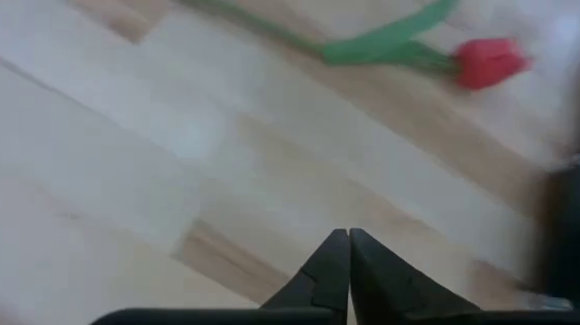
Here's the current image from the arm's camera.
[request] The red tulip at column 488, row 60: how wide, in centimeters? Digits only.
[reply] 3.0
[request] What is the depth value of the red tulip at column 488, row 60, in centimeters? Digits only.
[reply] 21.9
